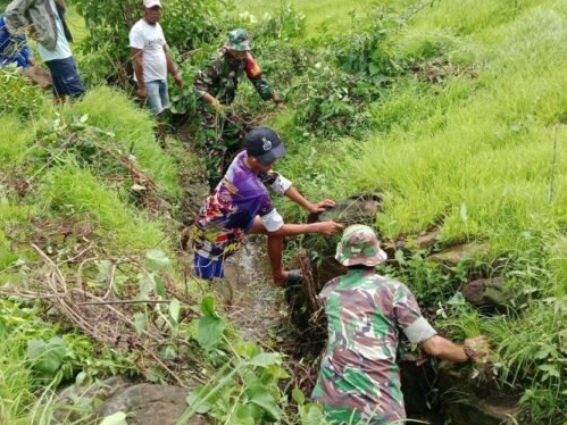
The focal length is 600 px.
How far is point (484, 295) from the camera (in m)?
3.59
